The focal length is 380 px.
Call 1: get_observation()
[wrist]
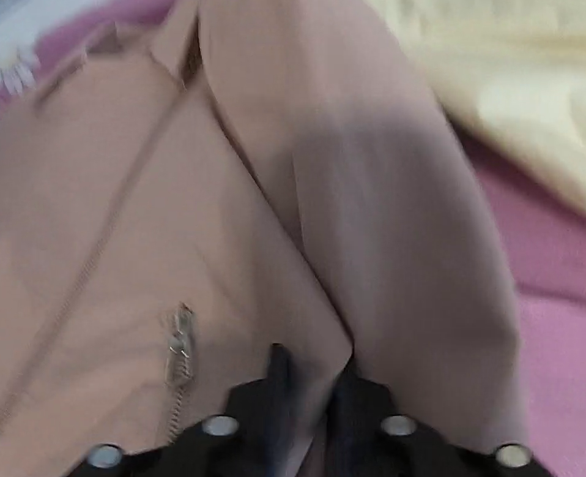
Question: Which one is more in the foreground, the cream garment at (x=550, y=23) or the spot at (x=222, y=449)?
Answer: the spot at (x=222, y=449)

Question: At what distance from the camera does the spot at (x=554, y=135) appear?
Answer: 0.117m

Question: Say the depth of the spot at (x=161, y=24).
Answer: 0.355m

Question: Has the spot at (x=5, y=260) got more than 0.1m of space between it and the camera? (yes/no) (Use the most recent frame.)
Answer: yes

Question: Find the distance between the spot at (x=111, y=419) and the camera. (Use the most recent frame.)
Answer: 0.130m

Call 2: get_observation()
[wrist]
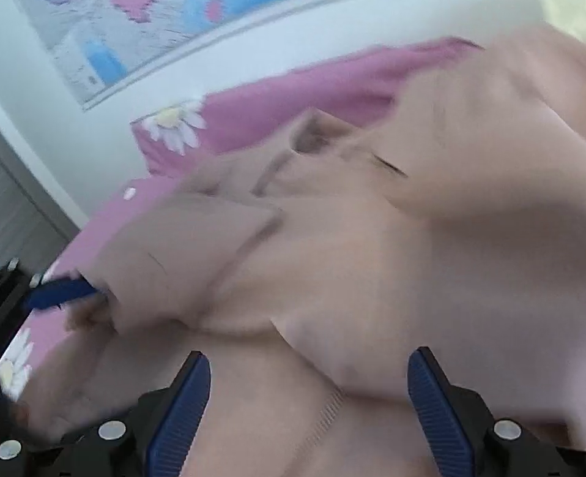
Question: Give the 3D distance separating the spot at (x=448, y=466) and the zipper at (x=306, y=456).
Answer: 0.099m

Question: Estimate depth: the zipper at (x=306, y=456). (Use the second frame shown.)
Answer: 0.153m

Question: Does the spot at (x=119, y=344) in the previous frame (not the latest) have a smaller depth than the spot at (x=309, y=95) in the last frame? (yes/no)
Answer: yes

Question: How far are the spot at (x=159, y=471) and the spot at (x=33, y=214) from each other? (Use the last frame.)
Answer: 1.495m

